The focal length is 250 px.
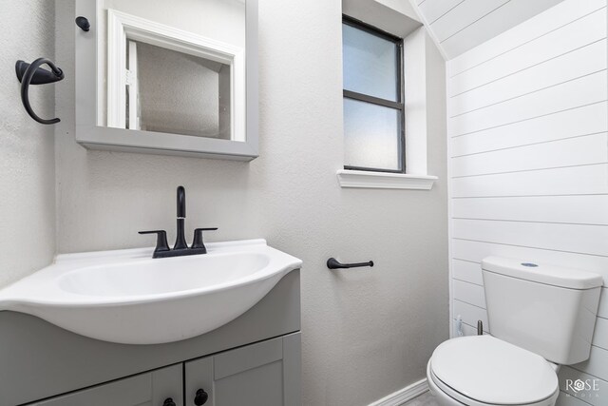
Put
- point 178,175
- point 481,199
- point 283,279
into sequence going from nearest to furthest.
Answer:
point 283,279, point 178,175, point 481,199

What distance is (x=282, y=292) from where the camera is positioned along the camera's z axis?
70 cm

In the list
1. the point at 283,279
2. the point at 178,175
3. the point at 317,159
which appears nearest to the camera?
the point at 283,279

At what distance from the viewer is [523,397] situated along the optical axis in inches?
31.1

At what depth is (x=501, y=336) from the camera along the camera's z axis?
120cm

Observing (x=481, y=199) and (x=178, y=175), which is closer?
(x=178, y=175)

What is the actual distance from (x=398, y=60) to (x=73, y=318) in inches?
77.4

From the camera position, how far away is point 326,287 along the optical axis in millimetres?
1180

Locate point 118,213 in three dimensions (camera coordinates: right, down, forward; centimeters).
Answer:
(-61, 3, 84)

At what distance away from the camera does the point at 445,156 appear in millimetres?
1600

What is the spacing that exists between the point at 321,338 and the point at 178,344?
0.75 metres

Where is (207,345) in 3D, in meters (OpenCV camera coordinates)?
(-0.23, 0.34, 0.60)

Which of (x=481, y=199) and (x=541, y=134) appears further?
(x=481, y=199)

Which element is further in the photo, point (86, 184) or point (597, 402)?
point (597, 402)

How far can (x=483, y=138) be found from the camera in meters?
1.43

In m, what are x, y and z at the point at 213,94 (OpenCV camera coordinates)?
(-0.33, -0.40, 0.94)

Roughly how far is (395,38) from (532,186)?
119 cm

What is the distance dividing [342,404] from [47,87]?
5.40 feet

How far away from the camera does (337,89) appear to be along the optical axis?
123 centimetres

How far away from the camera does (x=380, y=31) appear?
1.59 metres

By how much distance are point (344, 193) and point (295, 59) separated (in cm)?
64

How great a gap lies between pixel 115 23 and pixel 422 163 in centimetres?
153

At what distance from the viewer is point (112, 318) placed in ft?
1.53
